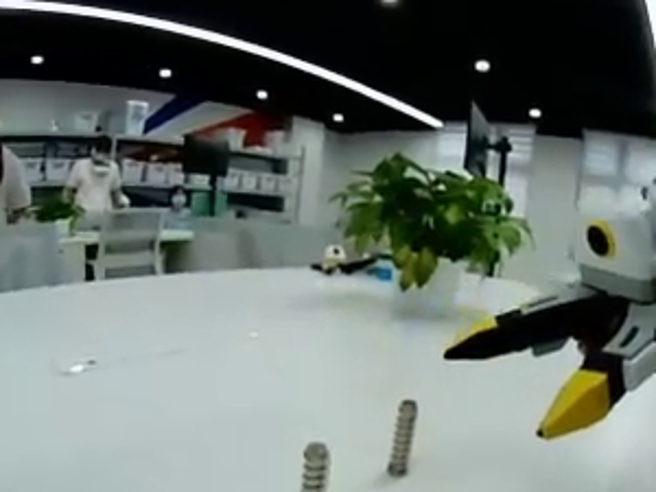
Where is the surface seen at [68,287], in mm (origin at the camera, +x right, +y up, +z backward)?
(-621, -65, -990)

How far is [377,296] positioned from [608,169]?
516.6cm

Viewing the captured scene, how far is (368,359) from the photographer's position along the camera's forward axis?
1.977 ft

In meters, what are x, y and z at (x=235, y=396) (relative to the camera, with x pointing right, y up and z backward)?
(-0.094, -0.147, -0.437)

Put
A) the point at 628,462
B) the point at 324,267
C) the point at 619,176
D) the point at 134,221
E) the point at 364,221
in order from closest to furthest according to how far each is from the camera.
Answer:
the point at 628,462
the point at 364,221
the point at 324,267
the point at 134,221
the point at 619,176

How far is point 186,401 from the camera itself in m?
0.413

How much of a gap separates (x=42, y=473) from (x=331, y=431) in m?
0.243

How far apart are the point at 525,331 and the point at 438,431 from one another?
0.491 ft

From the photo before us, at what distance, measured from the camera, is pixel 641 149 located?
4705 millimetres

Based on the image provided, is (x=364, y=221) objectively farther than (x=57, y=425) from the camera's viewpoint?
Yes

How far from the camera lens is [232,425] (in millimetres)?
373

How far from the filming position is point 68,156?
4.934m

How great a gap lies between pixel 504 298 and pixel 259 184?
18.438 ft

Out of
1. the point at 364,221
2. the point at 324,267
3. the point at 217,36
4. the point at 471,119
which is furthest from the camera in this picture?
the point at 217,36

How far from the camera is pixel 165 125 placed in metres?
6.037

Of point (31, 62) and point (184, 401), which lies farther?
point (31, 62)

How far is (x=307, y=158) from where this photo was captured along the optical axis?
7051mm

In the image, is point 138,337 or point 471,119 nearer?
point 138,337

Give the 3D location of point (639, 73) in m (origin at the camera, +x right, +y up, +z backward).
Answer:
(2.935, 1.933, -3.601)

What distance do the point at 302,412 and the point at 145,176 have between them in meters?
5.395

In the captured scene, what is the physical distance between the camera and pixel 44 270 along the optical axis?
1092 mm

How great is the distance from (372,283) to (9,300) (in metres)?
1.009

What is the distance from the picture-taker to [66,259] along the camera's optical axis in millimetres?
2633
